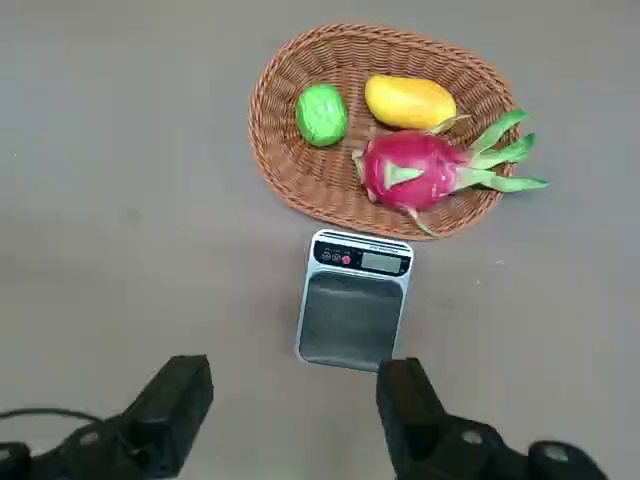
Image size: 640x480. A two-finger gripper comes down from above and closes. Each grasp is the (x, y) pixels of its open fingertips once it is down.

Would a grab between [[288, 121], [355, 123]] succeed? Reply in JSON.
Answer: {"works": true}

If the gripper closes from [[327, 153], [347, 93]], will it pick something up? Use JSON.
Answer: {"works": true}

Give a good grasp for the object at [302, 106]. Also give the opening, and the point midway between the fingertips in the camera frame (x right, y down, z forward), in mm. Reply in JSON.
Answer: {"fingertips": [[290, 127], [353, 108]], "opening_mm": 85, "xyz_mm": [-2, -164, 502]}

